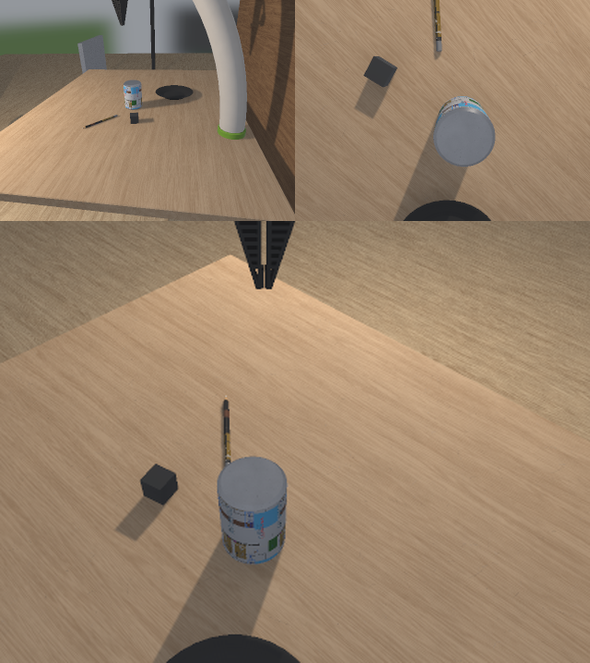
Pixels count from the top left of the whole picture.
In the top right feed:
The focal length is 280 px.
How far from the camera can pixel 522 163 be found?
17.48 inches

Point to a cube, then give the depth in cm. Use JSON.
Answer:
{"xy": [380, 70], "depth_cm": 39.6}

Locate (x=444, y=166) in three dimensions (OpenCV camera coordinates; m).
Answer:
(0.003, 0.092, 0.450)

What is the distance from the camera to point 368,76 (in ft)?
1.31

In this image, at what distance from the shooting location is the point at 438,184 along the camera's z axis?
0.46m

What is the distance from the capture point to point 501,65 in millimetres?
420

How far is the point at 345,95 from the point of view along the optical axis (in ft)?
1.43

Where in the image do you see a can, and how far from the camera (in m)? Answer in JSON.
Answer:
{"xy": [463, 132], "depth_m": 0.326}

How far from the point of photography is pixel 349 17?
1.365 feet

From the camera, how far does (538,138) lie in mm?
436

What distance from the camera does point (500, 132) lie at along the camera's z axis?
43.7 cm
